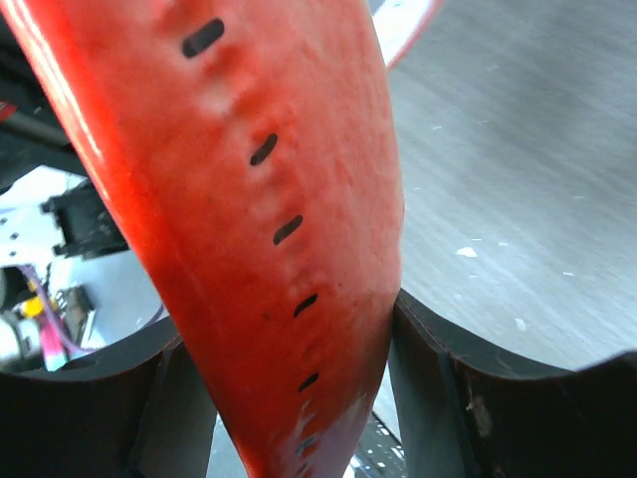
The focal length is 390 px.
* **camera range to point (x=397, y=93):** 0.31 m
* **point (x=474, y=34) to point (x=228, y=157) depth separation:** 0.20 m
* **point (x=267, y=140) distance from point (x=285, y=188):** 0.01 m
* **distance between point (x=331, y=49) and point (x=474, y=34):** 0.24 m
